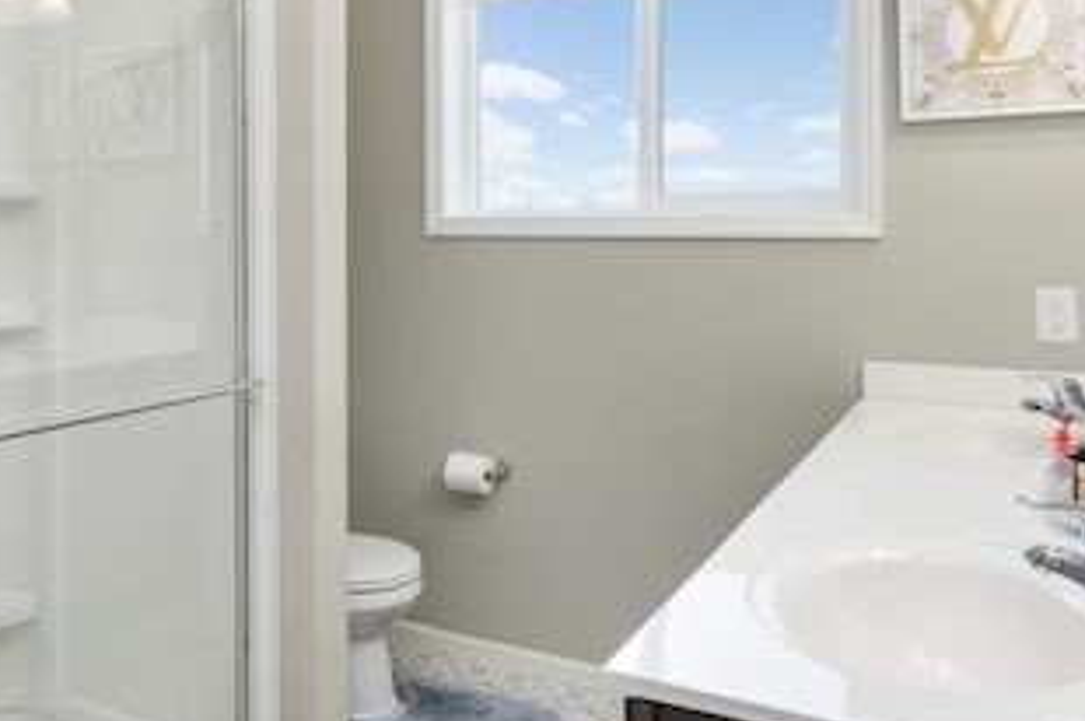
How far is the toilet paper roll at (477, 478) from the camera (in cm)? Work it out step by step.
Edge pixels: (441, 466), (511, 475)
Actual span ≈ 18.2 cm
Apparent span = √((511 - 441)² + (475 - 466)²) = 71 px
Focal length ≈ 1060 px
Distance = focal length · actual span / apparent span = 1060 · 18.2 / 71 = 271.7 cm
